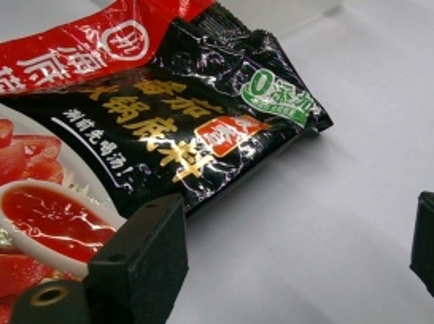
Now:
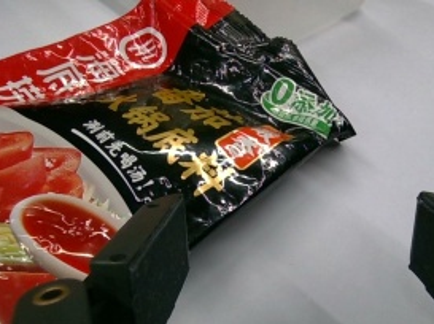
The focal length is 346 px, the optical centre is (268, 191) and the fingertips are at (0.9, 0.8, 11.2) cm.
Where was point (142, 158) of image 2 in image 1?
[121, 145]
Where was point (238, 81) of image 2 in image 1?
[219, 73]
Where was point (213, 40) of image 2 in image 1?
[194, 32]
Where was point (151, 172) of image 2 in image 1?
[131, 159]
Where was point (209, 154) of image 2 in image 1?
[188, 142]
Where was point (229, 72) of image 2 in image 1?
[210, 64]
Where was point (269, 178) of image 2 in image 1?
[247, 165]
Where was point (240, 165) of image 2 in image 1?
[219, 153]
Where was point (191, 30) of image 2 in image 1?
[173, 23]
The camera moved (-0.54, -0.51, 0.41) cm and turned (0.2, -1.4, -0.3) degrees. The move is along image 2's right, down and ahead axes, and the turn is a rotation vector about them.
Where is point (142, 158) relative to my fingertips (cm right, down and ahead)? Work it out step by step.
Same point in image 1: (121, 145)
Lens distortion: small
Corrected for the turn = (121, 145) rotated by (-0.2, 1.4, 0.3) degrees = (131, 146)
Shift in y = 146 - 158 = -12 px
Pixels from centre = 146 - 191 = -45 px
Depth = (focal length * move down - pixels from centre * move ahead) / shift = (346 * (-0.51) - (-45) * 0.41) / (-12) = (-176.46 - (-18.45)) / (-12) = -158.01 / (-12) = 13.2 cm
Right of the camera = (x - centre x) * depth / focal length = (142 - 268) * 13.2 / 346 = -4.8 cm
Down from the camera = (y - centre y) * depth / focal length = (158 - 191) * 13.2 / 346 = -1.3 cm
Offset = (right, down, depth) - fingertips = (-4.8, -1.3, 13.2) - (0.9, 0.8, 11.2) = (-5.7, -2.1, 2.0) cm
Between the fingers? no
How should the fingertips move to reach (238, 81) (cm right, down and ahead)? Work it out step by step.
Same point in image 1: (219, 73)
Lens distortion: small
Corrected for the turn = (219, 73) rotated by (-0.2, 1.4, 0.3) degrees = (228, 74)
Shift in x = 228 - 238 = -10 px
Pixels from centre = 228 - 268 = -40 px
Depth = (focal length * move right - pixels from centre * move ahead) / shift = (346 * (-0.54) - (-40) * 0.41) / (-10) = (-186.84 - (-16.4)) / (-10) = -170.44 / (-10) = 17.0 cm
Right of the camera = (x - centre x) * depth / focal length = (238 - 268) * 17.0 / 346 = -1.5 cm
Down from the camera = (y - centre y) * depth / focal length = (81 - 191) * 17.0 / 346 = -5.4 cm
Offset = (right, down, depth) - fingertips = (-1.5, -5.4, 17.0) - (0.9, 0.8, 11.2) = (-2.4, -6.2, 5.8) cm
Between the fingers? no
